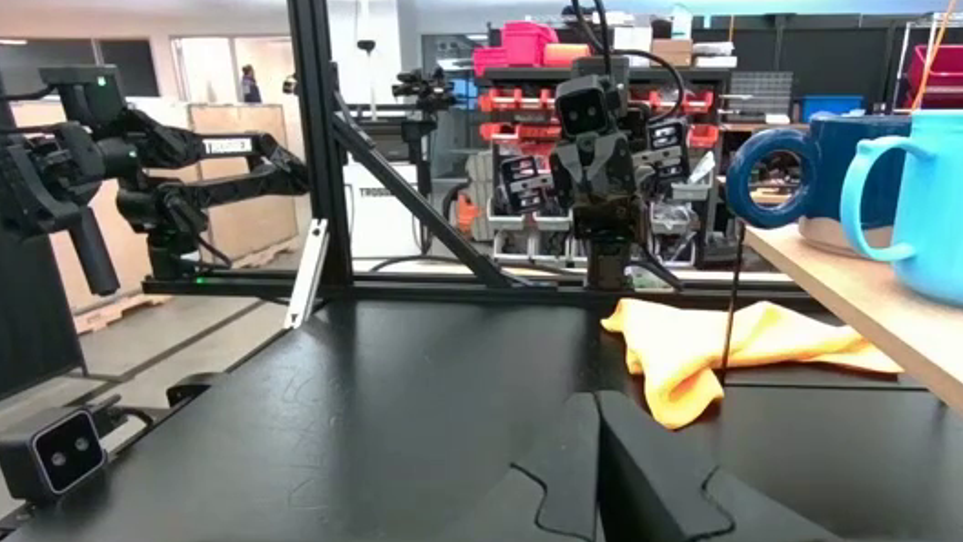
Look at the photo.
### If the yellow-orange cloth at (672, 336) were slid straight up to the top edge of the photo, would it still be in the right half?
yes

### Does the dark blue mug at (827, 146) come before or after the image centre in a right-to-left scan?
before

